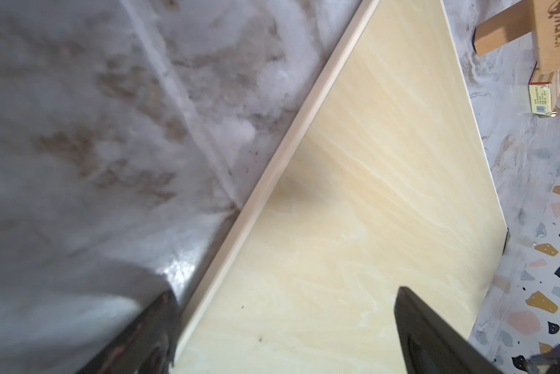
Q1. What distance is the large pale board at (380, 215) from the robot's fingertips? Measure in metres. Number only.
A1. 0.100

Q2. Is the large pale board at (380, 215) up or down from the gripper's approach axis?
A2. down

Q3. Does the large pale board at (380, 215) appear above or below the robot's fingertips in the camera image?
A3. above

